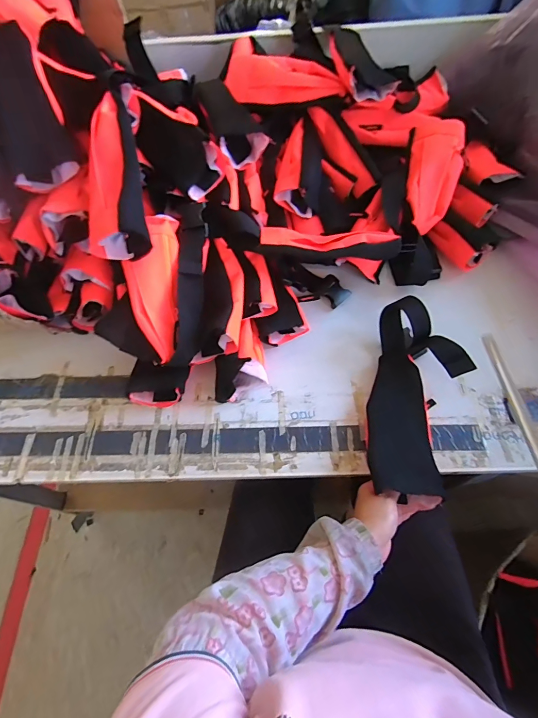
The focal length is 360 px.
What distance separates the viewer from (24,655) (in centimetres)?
102.2

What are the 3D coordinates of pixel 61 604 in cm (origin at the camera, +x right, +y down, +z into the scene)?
(-62.1, 73.5, 108.4)

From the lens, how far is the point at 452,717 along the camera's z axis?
0.27m

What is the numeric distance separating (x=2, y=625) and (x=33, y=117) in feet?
4.33

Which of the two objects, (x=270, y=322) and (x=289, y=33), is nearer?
(x=270, y=322)

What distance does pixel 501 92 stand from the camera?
67.1 cm

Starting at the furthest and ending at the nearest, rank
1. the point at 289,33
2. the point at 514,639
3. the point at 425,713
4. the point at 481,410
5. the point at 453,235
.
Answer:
the point at 514,639
the point at 289,33
the point at 453,235
the point at 481,410
the point at 425,713

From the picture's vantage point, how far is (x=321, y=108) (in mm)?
710

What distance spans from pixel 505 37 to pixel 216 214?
0.65m

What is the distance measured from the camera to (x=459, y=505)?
1083 millimetres

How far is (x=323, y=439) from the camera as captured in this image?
549 millimetres

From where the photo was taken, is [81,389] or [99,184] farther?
[81,389]

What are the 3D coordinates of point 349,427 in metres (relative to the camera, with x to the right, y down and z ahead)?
(0.123, 0.105, 0.554)

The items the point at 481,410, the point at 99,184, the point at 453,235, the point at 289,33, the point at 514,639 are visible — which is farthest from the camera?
the point at 514,639

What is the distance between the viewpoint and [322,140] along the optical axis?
28.40 inches

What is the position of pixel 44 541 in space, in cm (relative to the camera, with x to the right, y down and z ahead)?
(-72.1, 58.5, 116.3)

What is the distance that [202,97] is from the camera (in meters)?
0.66

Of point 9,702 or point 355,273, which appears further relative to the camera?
point 9,702

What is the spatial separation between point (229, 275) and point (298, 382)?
0.21m

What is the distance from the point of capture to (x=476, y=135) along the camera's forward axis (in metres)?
0.69

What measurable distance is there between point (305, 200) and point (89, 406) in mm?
514

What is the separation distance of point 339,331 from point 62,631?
118.7 cm

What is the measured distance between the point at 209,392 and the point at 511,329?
20.69 inches
